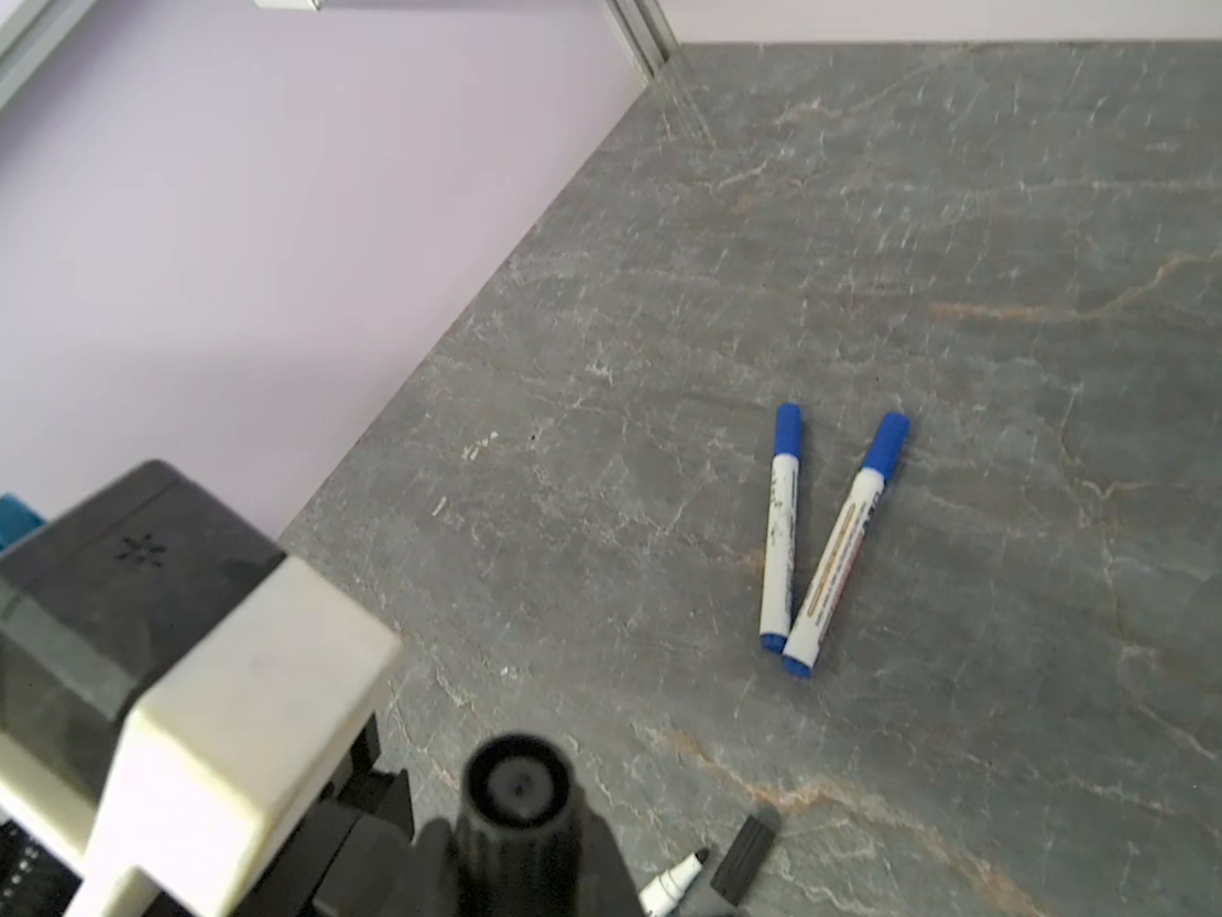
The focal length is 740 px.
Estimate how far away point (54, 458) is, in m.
0.633
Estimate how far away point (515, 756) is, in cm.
8.2
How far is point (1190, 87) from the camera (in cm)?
39.3
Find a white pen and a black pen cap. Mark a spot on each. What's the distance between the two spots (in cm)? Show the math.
White pen: pixel (882, 455), depth ~ 38.1 cm
Black pen cap: pixel (514, 840), depth ~ 7.6 cm
Difference across the image ~ 19.4 cm
Depth difference = 38.1 - 7.6 = 30.5 cm
Straight-line distance = sqrt(difference across the image**2 + depth difference**2) = sqrt(19.4**2 + 30.5**2) = 36.1 cm
